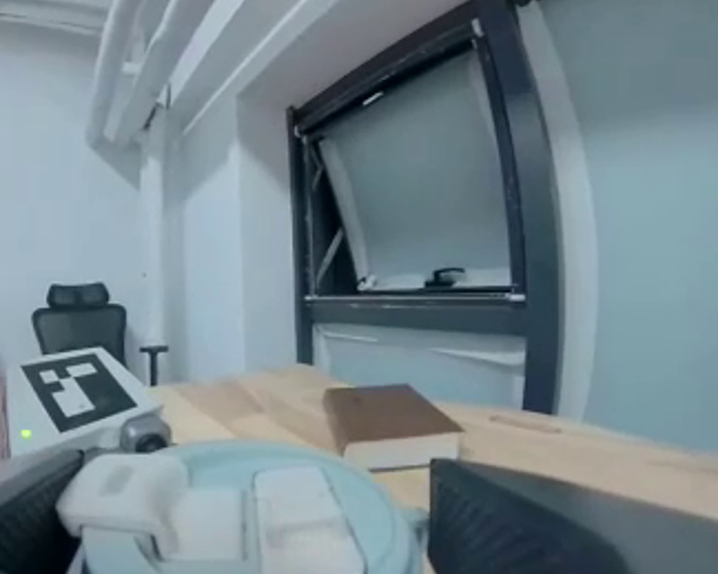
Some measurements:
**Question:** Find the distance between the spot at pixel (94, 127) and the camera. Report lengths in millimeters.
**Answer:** 1429 mm.

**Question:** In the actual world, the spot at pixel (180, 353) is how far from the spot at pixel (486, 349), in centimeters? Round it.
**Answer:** 157 cm.

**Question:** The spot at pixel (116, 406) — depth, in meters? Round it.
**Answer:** 0.15 m.

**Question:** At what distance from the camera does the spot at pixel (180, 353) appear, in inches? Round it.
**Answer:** 67 in.

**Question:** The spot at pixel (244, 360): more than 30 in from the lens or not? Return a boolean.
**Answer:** True

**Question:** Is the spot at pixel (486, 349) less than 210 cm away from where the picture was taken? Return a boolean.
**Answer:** True

